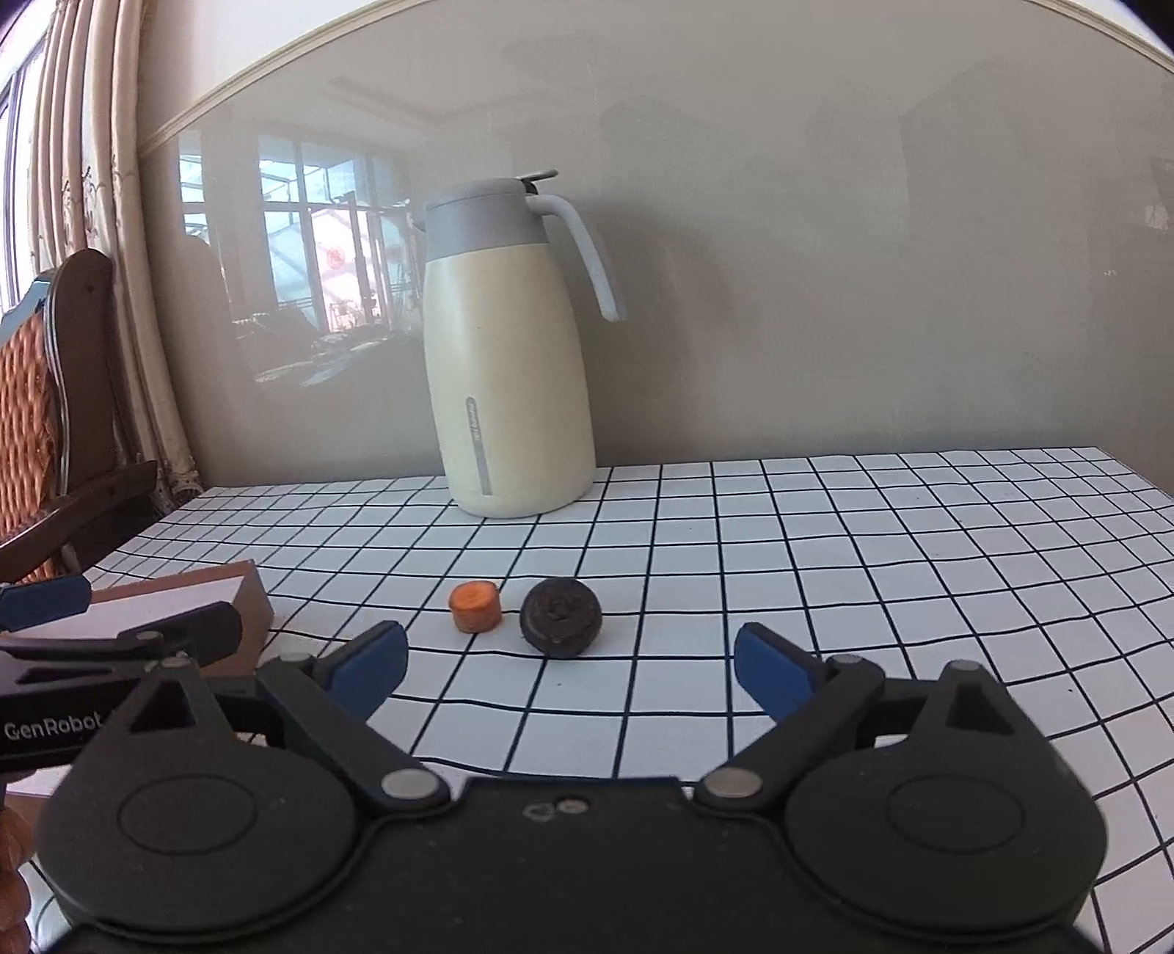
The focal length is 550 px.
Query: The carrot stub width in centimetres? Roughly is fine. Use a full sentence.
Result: The real width of the carrot stub is roughly 3 cm.
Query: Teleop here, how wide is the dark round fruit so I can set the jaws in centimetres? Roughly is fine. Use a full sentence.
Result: To fit around the dark round fruit, the fingers should spread 4 cm.
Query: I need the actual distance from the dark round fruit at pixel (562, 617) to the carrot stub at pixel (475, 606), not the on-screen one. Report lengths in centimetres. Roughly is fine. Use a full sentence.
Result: A string stretched from the dark round fruit to the carrot stub would measure 5 cm.
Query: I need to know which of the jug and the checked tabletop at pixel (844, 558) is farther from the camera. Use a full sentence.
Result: Between the jug and the checked tabletop, the greater distance from the camera belongs to the jug.
